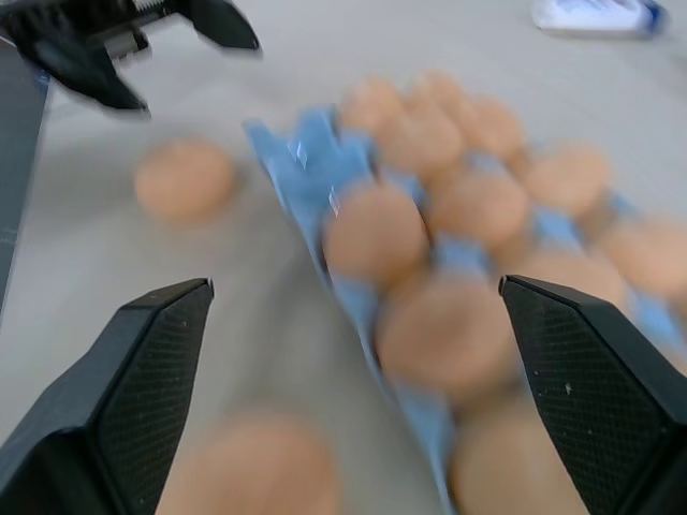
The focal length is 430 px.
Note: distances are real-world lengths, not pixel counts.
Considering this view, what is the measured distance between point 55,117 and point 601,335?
37.8 cm

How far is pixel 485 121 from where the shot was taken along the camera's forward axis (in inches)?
9.18

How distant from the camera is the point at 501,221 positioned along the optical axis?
0.183 metres

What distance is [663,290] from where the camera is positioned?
174 mm

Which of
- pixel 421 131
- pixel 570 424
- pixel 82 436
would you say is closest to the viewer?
pixel 82 436

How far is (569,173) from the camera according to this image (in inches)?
8.23

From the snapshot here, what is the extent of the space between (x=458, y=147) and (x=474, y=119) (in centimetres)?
2.6

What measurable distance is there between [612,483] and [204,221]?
0.222 m

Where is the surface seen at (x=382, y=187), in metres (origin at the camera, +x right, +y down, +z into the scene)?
(0.020, -0.030, 0.186)

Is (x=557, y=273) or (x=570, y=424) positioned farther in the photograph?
(x=557, y=273)

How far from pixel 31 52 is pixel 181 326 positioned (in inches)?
7.93

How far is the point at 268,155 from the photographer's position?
0.771 ft

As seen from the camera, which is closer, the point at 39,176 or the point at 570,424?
the point at 570,424

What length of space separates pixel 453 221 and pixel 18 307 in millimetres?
205

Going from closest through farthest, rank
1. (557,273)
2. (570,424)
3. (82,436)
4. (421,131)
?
(82,436) < (570,424) < (557,273) < (421,131)

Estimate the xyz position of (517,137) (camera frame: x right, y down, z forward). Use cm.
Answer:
(10.1, -6.7, 23.7)

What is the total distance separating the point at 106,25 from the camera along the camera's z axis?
0.798ft

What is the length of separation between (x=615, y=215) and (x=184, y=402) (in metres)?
0.194

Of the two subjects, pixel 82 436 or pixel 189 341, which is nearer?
pixel 82 436

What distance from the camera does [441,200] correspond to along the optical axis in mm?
190

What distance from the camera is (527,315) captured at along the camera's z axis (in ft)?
0.301

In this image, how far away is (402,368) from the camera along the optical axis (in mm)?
143

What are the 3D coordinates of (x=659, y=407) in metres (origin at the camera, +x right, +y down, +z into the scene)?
(0.043, 0.020, 0.056)
